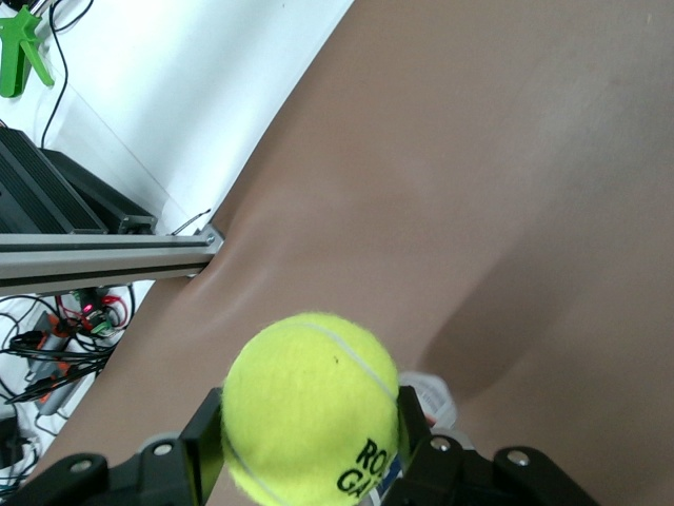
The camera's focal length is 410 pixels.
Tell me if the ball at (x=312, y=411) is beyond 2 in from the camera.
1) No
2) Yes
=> 2
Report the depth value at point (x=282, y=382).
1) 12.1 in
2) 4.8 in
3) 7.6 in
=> 2
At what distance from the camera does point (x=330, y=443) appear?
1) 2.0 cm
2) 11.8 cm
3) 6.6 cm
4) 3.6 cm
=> 2
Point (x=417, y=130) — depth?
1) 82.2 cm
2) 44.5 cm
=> 2
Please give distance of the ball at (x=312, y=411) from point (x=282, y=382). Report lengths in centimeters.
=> 1.2 cm.
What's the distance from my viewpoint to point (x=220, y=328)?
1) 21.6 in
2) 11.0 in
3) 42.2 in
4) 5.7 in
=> 1
